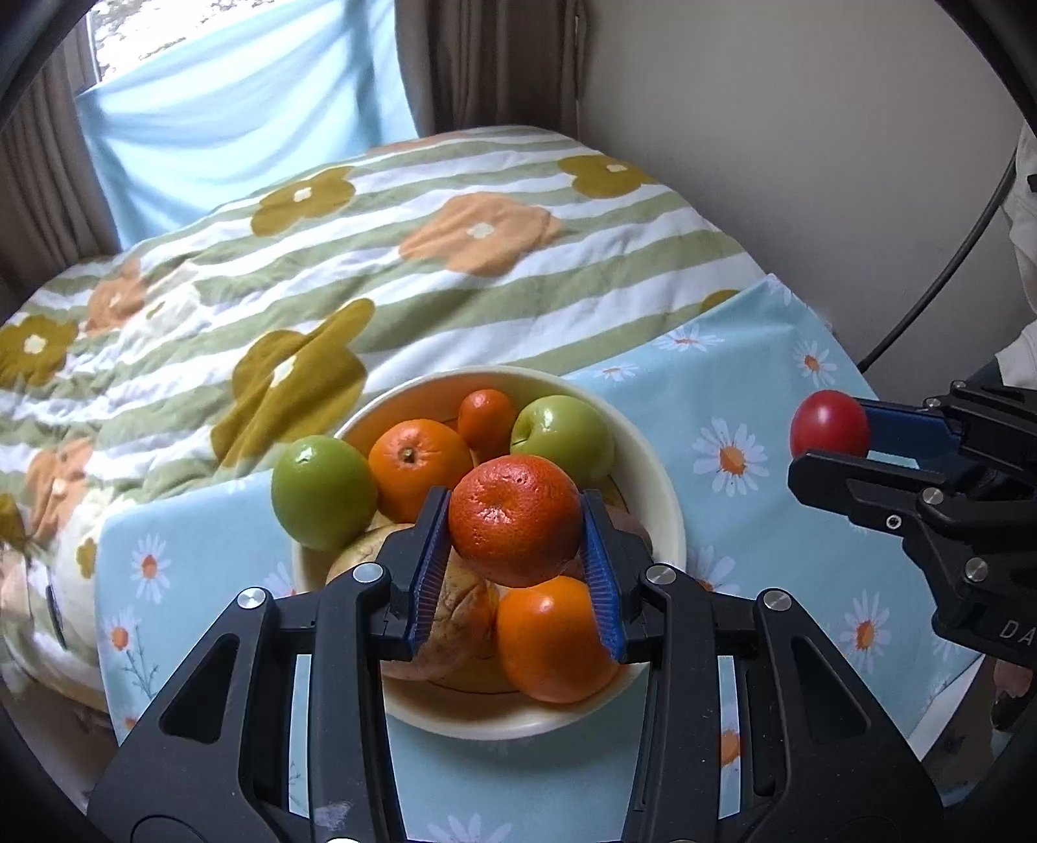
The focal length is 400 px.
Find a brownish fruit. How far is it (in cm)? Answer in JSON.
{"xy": [454, 617], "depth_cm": 13.4}
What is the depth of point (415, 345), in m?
0.522
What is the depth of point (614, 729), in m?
0.151
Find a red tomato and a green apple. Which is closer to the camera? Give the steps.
Red tomato: at (830, 425), depth ≈ 9.6 cm
Green apple: at (562, 436), depth ≈ 19.0 cm
Depths: 9.6 < 19.0
Answer: red tomato
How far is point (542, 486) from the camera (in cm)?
10.3
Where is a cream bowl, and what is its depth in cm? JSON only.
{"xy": [668, 513], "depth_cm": 18.9}
